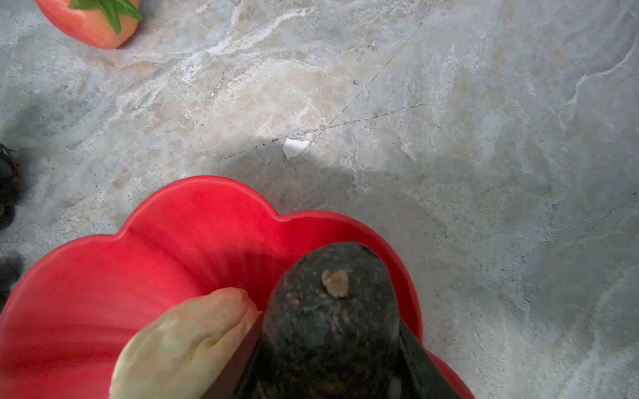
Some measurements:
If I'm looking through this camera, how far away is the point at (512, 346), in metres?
0.145 metres
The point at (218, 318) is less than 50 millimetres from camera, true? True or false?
false
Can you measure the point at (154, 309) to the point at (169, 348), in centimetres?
7.2 centimetres
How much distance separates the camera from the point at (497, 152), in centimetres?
16.8 centimetres
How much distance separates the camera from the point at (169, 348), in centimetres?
9.2 centimetres
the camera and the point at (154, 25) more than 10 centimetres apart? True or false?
true
